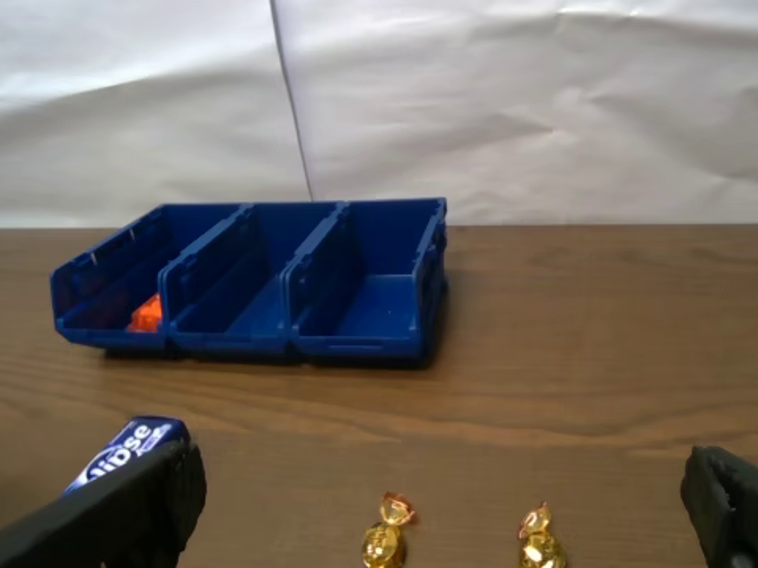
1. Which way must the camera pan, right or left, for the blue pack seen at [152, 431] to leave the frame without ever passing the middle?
right
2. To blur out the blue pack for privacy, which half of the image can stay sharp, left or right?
right
